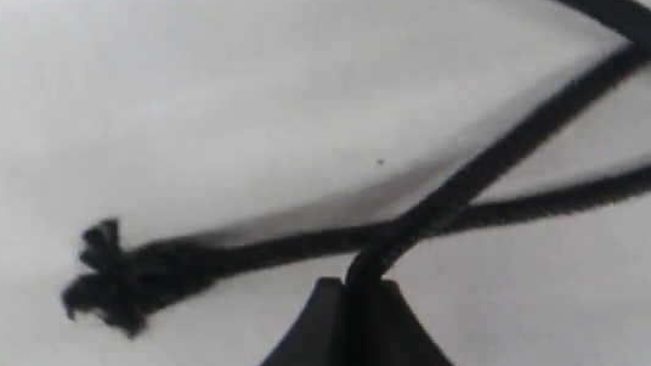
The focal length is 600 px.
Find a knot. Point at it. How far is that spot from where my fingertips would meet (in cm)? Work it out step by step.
Where the fingertips would meet: at (348, 342), depth ≈ 12.0 cm
Knot: at (129, 285), depth ≈ 14.3 cm
Ahead = object depth − fingertip depth = 14.3 − 12.0 = 2.3 cm
Right of the fingertips ≈ -5.2 cm
Down from the fingertips ≈ -0.7 cm
Straight-line distance = √(ahead² + right² + down²) = √(2.3² + (-5.2)² + (-0.7)²) = 5.7 cm
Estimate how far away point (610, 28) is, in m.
0.125
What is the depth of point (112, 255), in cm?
14.6
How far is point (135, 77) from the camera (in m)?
0.134
